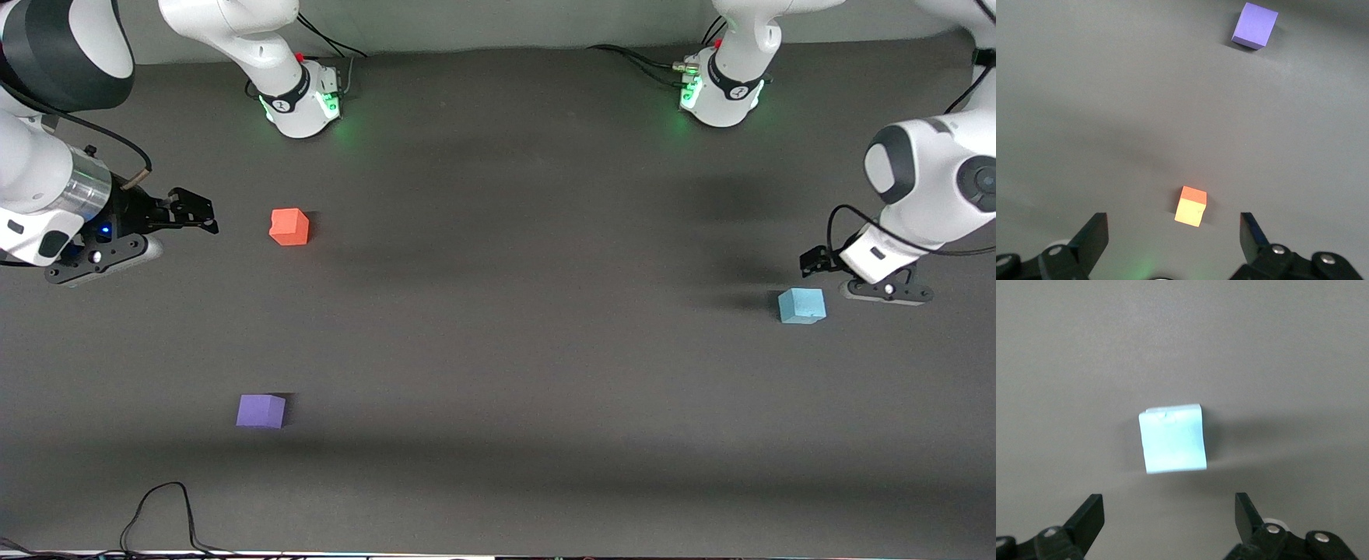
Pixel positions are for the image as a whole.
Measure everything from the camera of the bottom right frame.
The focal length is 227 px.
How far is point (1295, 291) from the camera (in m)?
0.241
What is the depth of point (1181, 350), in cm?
25.5
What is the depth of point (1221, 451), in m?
0.274
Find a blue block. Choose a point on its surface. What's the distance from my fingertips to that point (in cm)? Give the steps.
Where the fingertips would meet: pixel (1170, 508), depth ≈ 16.4 cm
Blue block: pixel (1173, 438), depth ≈ 21.0 cm
Forward = object depth - fingertip depth = 21.0 - 16.4 = 4.6 cm
Right of the fingertips ≈ 0.0 cm
Down from the fingertips ≈ -4.7 cm
Distance = √(forward² + right² + down²) = √(4.6² + 0.0² + (-4.7)²) = 6.6 cm
